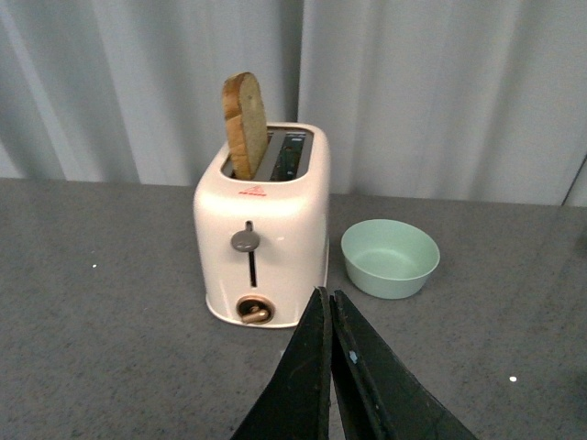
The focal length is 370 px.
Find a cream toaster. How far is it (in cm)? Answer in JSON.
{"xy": [261, 230], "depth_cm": 31.2}
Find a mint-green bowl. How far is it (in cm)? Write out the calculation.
Pixel: (390, 258)
Edges: (344, 259), (439, 259)
Size in the image = 439 - 344 = 95 px
Real size ≈ 11.7 cm
Depth = focal length * real size / size in the image = 370 * 11.7 / 95 = 45.6 cm
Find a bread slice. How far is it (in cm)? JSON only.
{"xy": [245, 125], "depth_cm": 35.4}
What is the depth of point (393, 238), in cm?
51.1
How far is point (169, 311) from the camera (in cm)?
42.3
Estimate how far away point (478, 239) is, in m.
0.555
